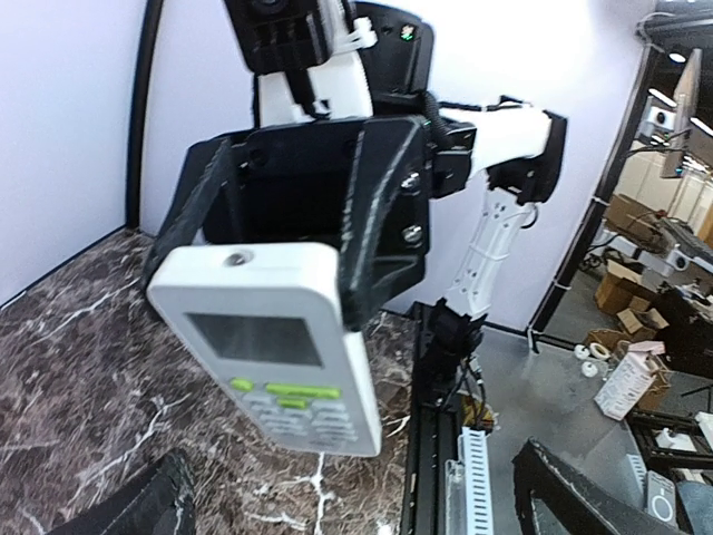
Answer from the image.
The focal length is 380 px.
How far into the scene is the surface at [67, 152], counting from the camera? Roughly is fine. -> 59cm.
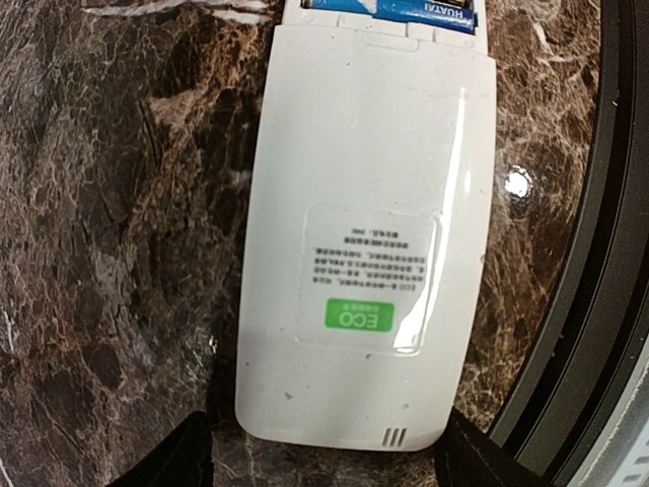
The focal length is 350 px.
How far into the scene is the surface at [486, 194], counting from the camera? Roughly is fine. -> 7cm.
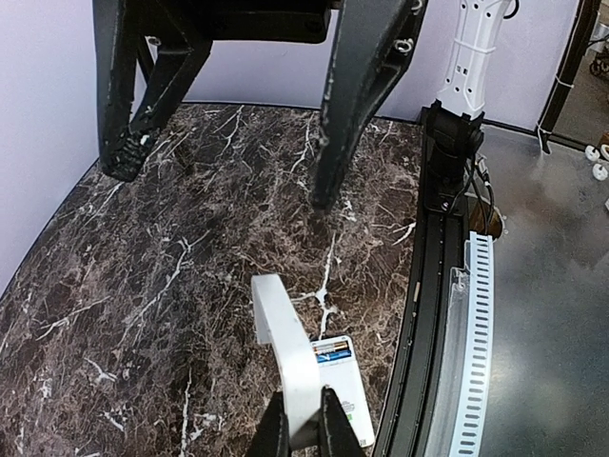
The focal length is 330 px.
How far into the scene is the surface at [321, 263], counting from the camera? Roughly is fine. -> 45cm.
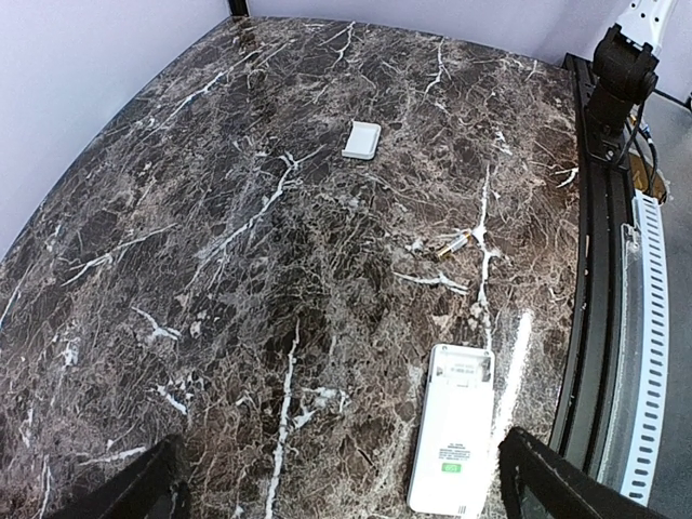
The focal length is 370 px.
How far into the scene is the surface at [135, 423], counting from the camera? Roughly is fine. -> 28cm.
